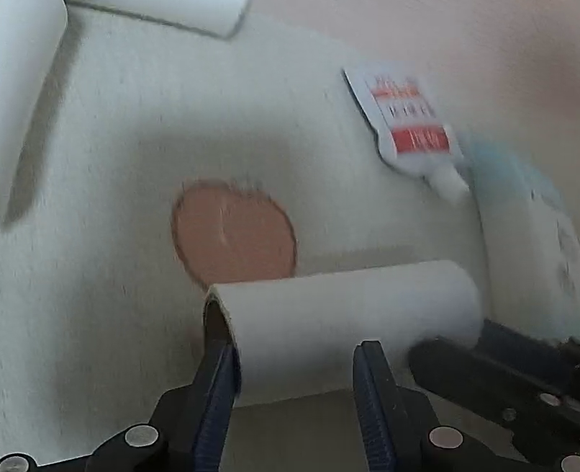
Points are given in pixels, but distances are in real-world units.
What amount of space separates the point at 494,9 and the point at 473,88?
3.49 inches

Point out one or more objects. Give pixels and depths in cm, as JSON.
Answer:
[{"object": "pale blue tissue pack", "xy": [542, 237], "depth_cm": 22.3}, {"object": "white cardboard tube", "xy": [348, 316], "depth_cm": 13.4}, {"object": "cream towel", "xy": [96, 266], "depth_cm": 14.8}]

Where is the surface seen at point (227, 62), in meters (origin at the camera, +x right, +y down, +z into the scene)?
(-0.033, -0.090, 0.216)

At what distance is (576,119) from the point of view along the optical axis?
43.0 centimetres

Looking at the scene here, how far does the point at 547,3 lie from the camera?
13.56 inches

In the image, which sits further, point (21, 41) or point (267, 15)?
point (267, 15)

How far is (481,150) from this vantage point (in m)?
0.26

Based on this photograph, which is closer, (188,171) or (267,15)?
(188,171)

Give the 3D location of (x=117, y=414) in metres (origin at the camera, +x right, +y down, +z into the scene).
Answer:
(-0.058, 0.059, 0.131)

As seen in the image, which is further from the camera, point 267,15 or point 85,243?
point 267,15

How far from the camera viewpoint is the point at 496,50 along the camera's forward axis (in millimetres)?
356

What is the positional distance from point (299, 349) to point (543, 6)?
423mm

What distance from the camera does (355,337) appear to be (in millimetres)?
134

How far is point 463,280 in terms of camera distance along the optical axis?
155 mm

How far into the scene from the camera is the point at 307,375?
12.8 cm

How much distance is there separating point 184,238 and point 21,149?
72mm

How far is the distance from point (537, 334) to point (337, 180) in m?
0.13

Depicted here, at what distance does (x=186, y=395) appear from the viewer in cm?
9.3
